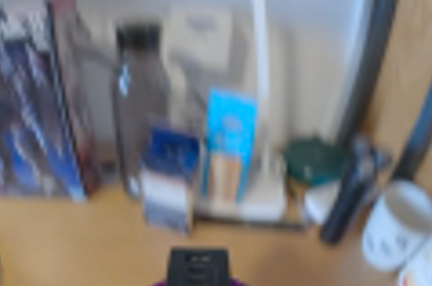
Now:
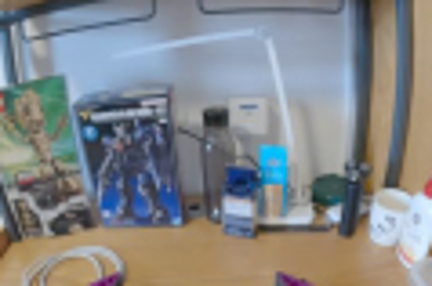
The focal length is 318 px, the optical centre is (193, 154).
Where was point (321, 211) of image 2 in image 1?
[296, 197]
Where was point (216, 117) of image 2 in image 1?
[136, 37]
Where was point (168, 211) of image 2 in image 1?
[63, 180]
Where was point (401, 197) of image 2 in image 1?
[418, 203]
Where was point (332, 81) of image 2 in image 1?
[335, 3]
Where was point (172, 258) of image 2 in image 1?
[62, 262]
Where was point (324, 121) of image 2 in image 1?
[315, 58]
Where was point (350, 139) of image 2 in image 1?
[346, 89]
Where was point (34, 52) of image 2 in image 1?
out of view
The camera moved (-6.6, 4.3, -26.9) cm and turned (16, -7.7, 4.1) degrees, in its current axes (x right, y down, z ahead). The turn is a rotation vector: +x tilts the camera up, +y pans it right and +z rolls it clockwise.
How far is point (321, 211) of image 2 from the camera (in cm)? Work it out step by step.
In image 1: (296, 197)
Lens distortion: too large to triangulate
Depth ≈ 69.7 cm
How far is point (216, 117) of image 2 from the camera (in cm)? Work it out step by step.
In image 1: (136, 37)
Lens distortion: too large to triangulate
Depth ≈ 62.6 cm
